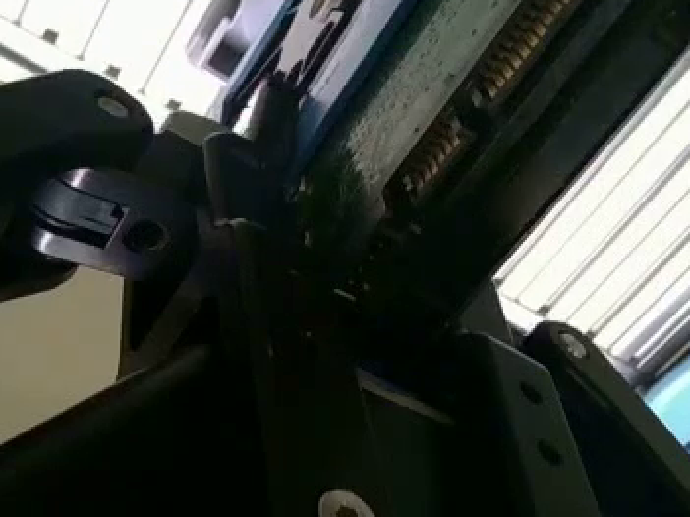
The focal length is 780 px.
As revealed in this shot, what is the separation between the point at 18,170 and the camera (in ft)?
0.297

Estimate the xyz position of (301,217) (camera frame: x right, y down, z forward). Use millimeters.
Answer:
(-7, -7, 126)

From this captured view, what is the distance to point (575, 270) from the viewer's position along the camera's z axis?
523mm

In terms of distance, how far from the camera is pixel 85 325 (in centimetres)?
161.2

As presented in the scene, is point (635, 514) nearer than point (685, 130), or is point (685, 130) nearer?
point (635, 514)

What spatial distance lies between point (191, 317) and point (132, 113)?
3.4 cm

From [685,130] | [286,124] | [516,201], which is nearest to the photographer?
[516,201]

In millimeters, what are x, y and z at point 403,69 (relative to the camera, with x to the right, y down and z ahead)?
(9, -28, 116)

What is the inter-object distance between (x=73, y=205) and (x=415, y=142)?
0.047m

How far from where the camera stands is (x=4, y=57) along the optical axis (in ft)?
1.464

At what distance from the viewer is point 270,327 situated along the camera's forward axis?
8.7cm

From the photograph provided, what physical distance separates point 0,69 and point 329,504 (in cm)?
45.2

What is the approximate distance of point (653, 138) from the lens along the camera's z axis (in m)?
0.469

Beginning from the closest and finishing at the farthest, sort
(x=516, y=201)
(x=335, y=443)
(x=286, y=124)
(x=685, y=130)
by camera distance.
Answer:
(x=335, y=443) → (x=516, y=201) → (x=286, y=124) → (x=685, y=130)

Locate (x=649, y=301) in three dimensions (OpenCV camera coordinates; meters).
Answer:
(0.202, 0.028, 0.536)

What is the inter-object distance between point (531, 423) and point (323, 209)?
0.045 m

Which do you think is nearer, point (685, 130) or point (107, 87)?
point (107, 87)

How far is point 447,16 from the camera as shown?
0.111m

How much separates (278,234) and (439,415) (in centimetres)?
3.2

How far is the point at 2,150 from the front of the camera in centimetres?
8.9

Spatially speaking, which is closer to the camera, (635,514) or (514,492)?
(514,492)

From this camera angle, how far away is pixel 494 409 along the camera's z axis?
0.097 meters

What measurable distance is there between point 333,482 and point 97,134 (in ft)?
0.186
